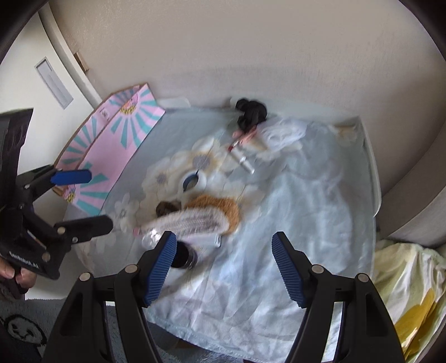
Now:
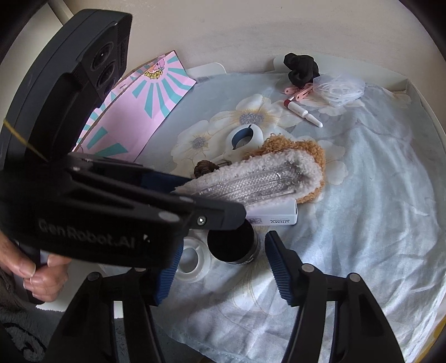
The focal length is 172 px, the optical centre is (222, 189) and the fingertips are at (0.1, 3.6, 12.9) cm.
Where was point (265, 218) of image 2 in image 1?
[199, 242]
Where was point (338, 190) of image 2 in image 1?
[251, 226]
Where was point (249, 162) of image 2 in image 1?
[186, 212]
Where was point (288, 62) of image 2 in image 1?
[239, 107]
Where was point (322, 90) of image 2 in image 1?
[263, 135]
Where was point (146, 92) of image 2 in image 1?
[122, 127]
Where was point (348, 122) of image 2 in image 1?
[276, 169]
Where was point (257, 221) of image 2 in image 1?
[194, 243]
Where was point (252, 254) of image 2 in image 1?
[190, 263]
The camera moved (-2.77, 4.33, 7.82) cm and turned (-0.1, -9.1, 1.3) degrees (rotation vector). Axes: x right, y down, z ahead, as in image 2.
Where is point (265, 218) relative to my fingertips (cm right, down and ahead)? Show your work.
In image 1: (199, 242)
Lens distortion: too large to triangulate
Estimated depth ≈ 12.3 cm
Right of the camera = (x - centre x) · depth / focal length = (265 - 222) · 12.3 / 172 = 3.1 cm
Down from the camera = (y - centre y) · depth / focal length = (218 - 189) · 12.3 / 172 = 2.1 cm
Offset = (right, down, depth) - fingertips = (3.1, 2.1, 12.3) - (0.1, 3.6, 12.9) = (3.0, -1.5, -0.6) cm
Between the fingers? maybe
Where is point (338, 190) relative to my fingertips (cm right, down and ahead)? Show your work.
In image 1: (251, 226)
Lens distortion: too large to triangulate
Estimated depth ≈ 12.1 cm
Right of the camera ≈ 9.9 cm
Down from the camera ≈ 0.0 cm
Offset = (right, down, depth) - fingertips = (9.9, 0.0, 12.1) - (0.1, 3.6, 12.9) = (9.8, -3.6, -0.8) cm
Between the fingers? no
